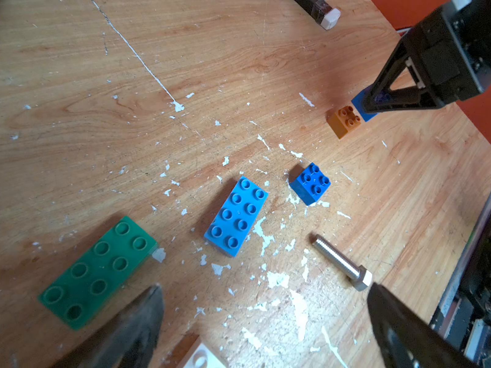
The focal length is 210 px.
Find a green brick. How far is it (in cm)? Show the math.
Pixel: (98, 270)
Opposite edges: (81, 256), (117, 289)
Size in the image = sqrt((117 - 81)^2 + (289 - 256)^2) = 49 px
Real size ≈ 3.3 cm
Depth = focal length * real size / size in the image = 210 * 3.3 / 49 = 14.1 cm
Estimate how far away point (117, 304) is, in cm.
15.3
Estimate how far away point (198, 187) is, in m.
0.202
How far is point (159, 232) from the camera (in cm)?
17.7
